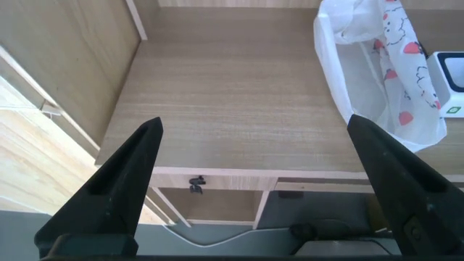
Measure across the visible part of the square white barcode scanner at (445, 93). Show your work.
Actual size ≈ 12.4 cm
Endpoints: (445, 52), (445, 117)
Apparent size = 117 - 52 = 65 px
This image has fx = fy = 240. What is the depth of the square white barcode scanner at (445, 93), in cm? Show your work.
Distance from the camera = focal length * actual size / apparent size = 240 * 12.4 / 65 = 45.8 cm
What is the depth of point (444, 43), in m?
0.588
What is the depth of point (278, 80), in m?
0.515
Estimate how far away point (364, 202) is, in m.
1.117
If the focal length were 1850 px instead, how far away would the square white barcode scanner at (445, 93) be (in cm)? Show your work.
Distance from the camera = focal length * actual size / apparent size = 1850 * 12.4 / 65 = 352.9 cm
